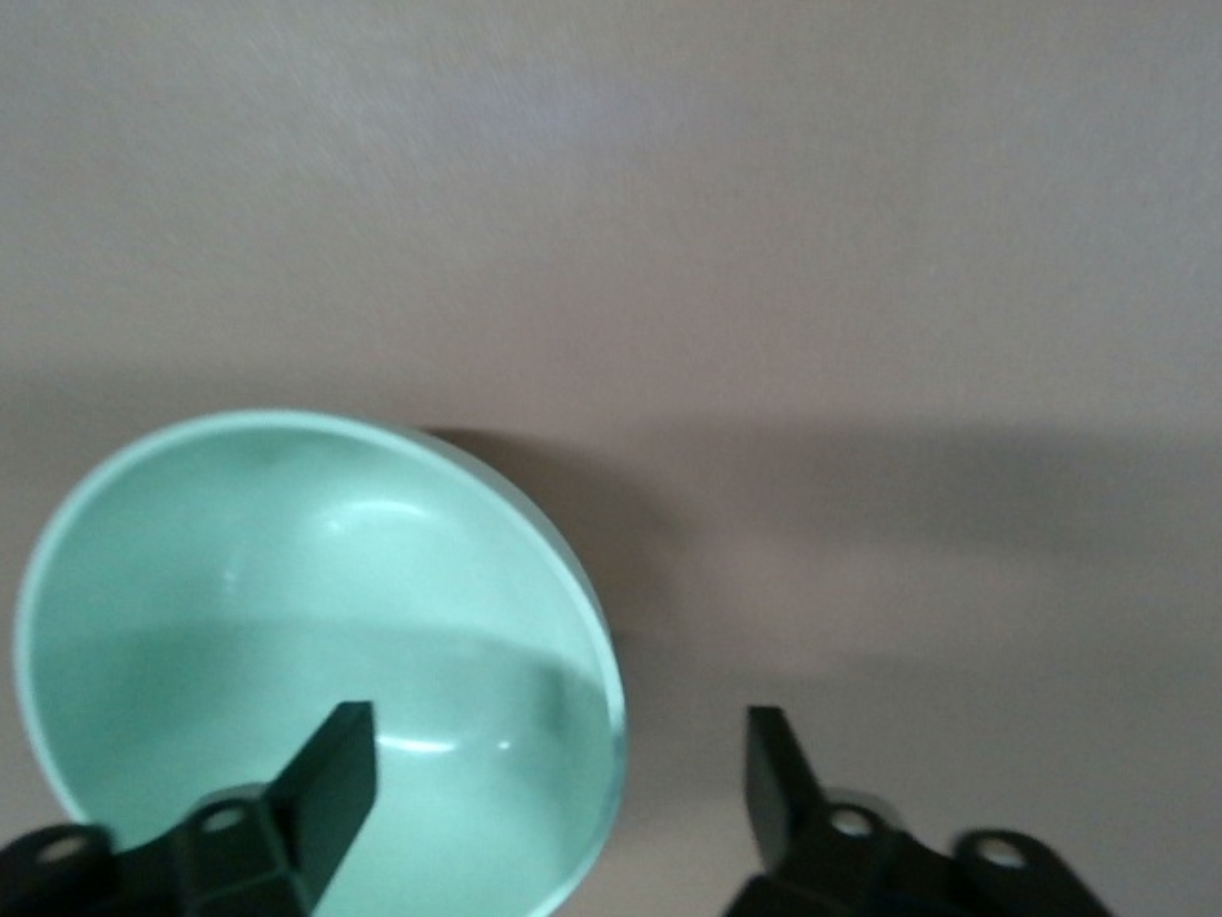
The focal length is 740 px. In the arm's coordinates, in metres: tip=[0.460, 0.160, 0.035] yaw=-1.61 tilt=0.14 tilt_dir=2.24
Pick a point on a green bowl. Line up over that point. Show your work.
Green bowl: at (260, 568)
Spot straight below the gripper: (585, 666)
Offset right in the image ≈ -0.090 m
Offset up in the image ≈ 0.022 m
Image right, in the arm's axes = (cos(yaw), sin(yaw)) = (cos(-1.61), sin(-1.61)) = (-0.039, -0.999)
Image up, in the arm's axes = (-sin(yaw), cos(yaw)) = (0.999, -0.039)
Move = offset right * image right + offset up * image up = -0.090 * (-0.039, -0.999) + 0.022 * (0.999, -0.039) = (0.025, 0.089) m
Target = tip + move = (0.460, 0.160) + (0.025, 0.089) = (0.485, 0.249) m
Distance to move = sqrt(0.025^2 + 0.089^2) = 0.092 m
Lined up before the move (within 0.02 m)? 0.092 >= 0.02, so no
